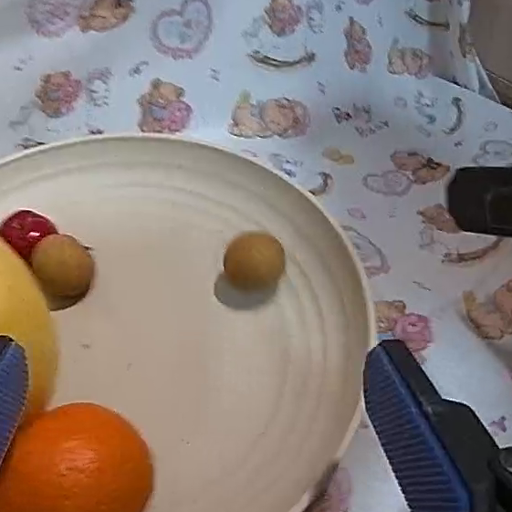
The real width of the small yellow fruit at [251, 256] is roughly 23 millimetres.
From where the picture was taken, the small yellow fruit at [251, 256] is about 204 millimetres away.
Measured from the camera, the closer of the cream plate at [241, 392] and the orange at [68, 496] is the orange.
